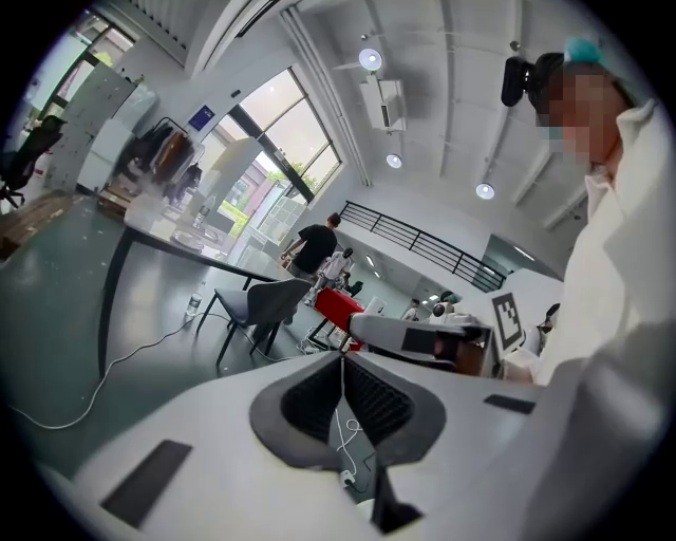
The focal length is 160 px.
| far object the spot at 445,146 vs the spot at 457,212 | spot at 457,212 |
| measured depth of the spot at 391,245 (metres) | 4.91 |
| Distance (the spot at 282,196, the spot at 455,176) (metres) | 5.76 |
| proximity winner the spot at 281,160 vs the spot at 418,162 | spot at 281,160 |
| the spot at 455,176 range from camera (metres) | 4.36 |
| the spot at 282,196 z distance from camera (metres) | 3.91 |
